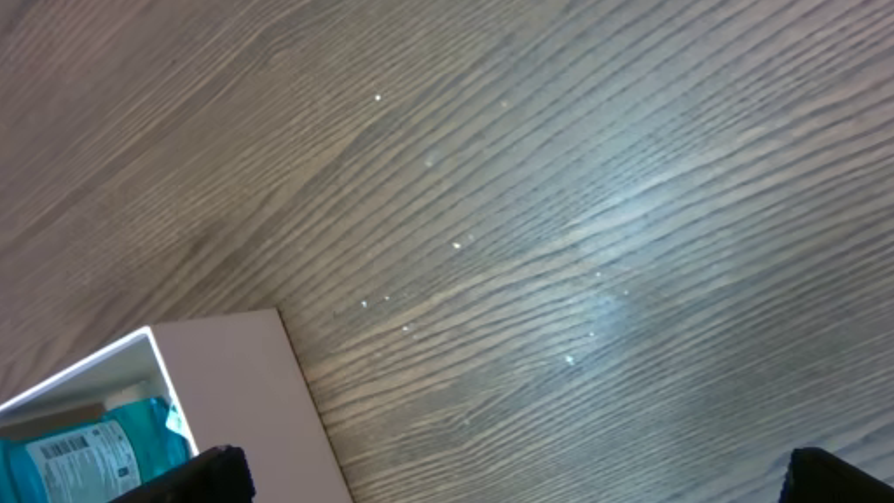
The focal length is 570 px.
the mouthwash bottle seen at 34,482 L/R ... left
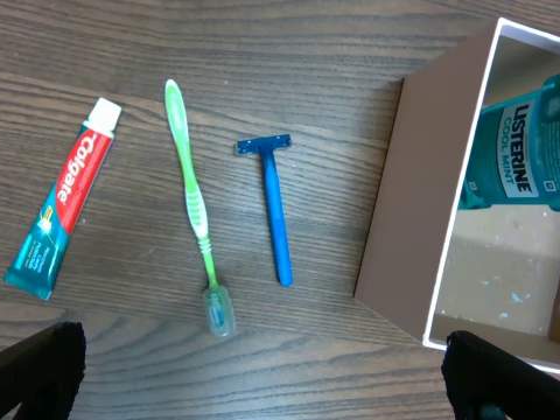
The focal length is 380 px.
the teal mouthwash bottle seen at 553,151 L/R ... right
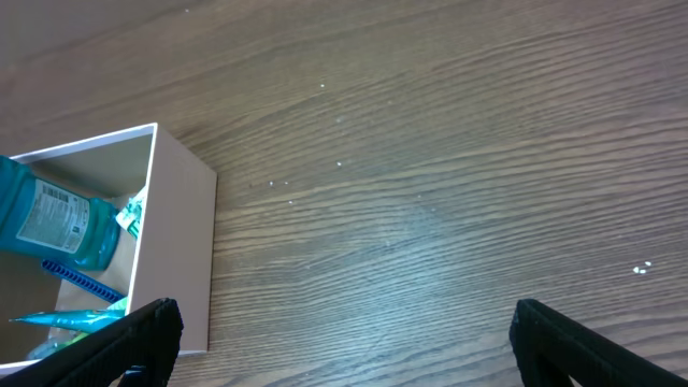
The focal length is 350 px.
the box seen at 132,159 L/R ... left
